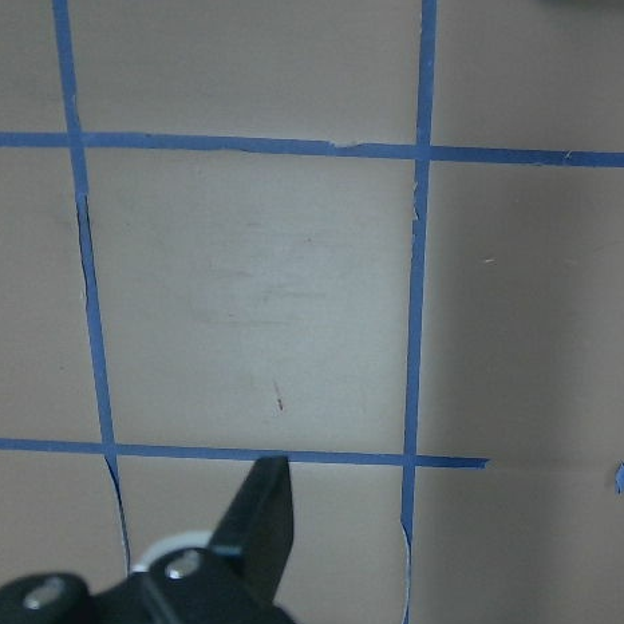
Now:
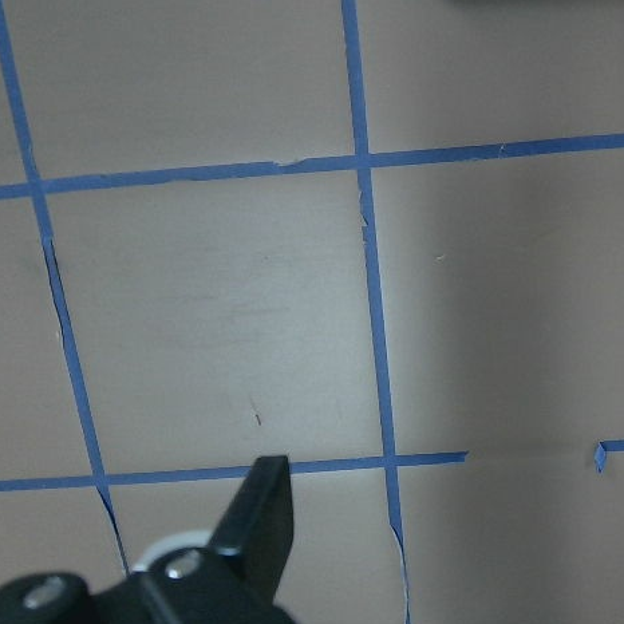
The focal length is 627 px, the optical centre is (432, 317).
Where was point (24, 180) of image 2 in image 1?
[64, 129]
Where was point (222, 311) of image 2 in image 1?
[257, 290]
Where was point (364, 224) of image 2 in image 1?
[415, 217]
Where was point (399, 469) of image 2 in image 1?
[418, 469]
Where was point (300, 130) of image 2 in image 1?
[362, 113]
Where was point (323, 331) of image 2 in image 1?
[358, 322]
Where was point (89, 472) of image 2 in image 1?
[98, 439]
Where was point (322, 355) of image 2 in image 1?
[354, 346]
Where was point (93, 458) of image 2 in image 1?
[104, 425]
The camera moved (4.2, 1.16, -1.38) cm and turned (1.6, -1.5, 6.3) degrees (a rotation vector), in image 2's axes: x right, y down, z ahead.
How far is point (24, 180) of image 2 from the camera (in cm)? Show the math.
Match in image 1: (64, 129)
Lens distortion: small
With the camera's turn undone = (64, 129) rotated by (-1.6, 1.5, -6.3) degrees = (71, 190)
Shift in x = 71 - 24 = 47 px
Pixels from centre = 71 - 432 = -361 px
Depth = (focal length * move right - pixels from centre * move ahead) / shift = (627 * 4.2 - (-361) * (-1.38)) / 47 = (2633.4 - 498.18) / 47 = 2135.22 / 47 = 45.4 cm
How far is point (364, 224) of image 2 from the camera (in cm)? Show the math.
Match in image 1: (415, 217)
Lens distortion: small
With the camera's turn undone = (415, 217) rotated by (-1.6, 1.5, -6.3) degrees = (422, 236)
Shift in x = 422 - 364 = 58 px
Pixels from centre = 422 - 432 = -10 px
Depth = (focal length * move right - pixels from centre * move ahead) / shift = (627 * 4.2 - (-10) * (-1.38)) / 58 = (2633.4 - 13.8) / 58 = 2619.6 / 58 = 45.2 cm
